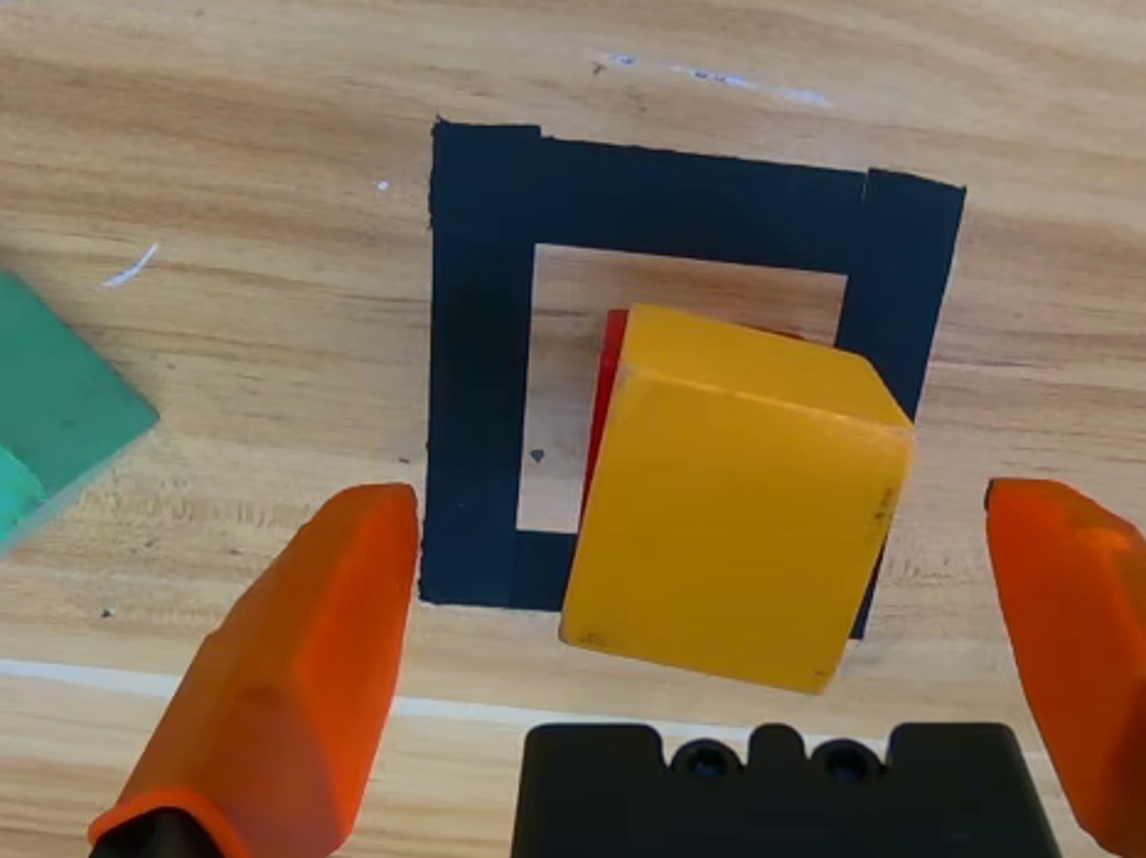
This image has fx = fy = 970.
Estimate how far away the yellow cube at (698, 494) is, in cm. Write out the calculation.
Physical size: about 3.8 cm
Opposite edges: (596, 471), (883, 537)
Size in the image = sqrt((883 - 596)^2 + (537 - 471)^2) = 294 px
Depth = focal length * physical size / size in the image = 970 * 3.8 / 294 = 12.5 cm
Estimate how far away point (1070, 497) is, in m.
0.130
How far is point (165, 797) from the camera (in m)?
0.084
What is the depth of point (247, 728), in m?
0.093
